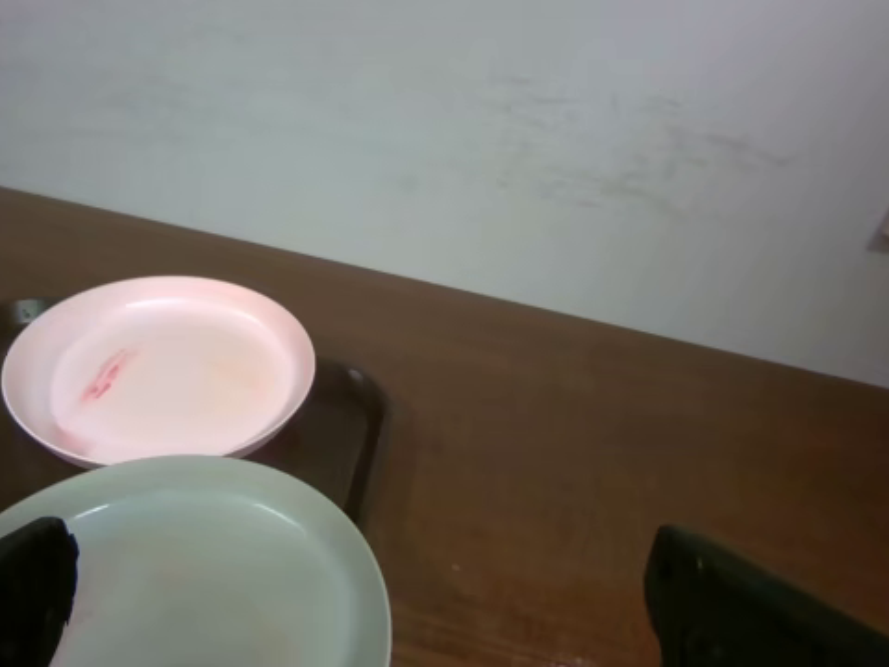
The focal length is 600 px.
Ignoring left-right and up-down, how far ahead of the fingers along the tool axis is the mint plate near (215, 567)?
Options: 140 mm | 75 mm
140 mm
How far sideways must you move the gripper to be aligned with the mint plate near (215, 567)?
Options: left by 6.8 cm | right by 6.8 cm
left by 6.8 cm
